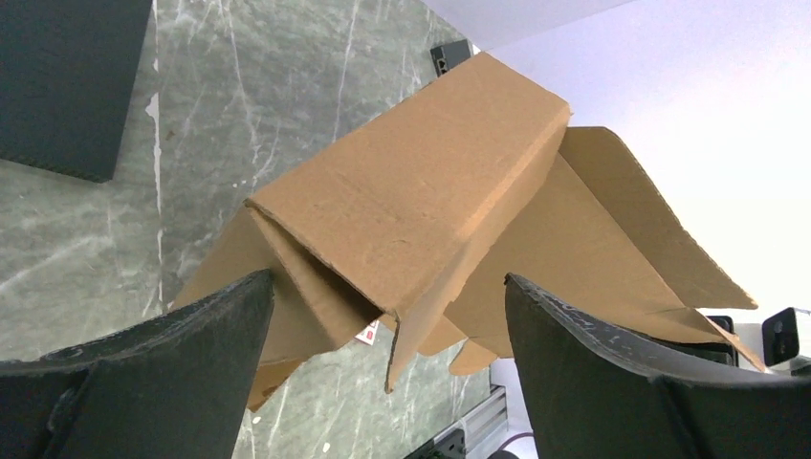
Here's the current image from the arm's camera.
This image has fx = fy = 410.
sideways alignment to the box at (469, 191): 1.3 in to the right
remaining TCP advance to the box at (469, 191): 1.9 in
